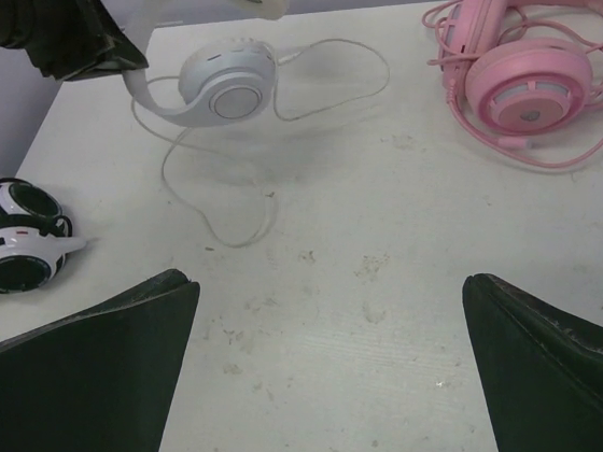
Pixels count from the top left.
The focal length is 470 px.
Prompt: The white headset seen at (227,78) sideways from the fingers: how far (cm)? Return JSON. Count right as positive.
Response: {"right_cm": -9.4}

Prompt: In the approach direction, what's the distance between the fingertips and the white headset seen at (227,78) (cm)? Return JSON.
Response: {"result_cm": 28.7}

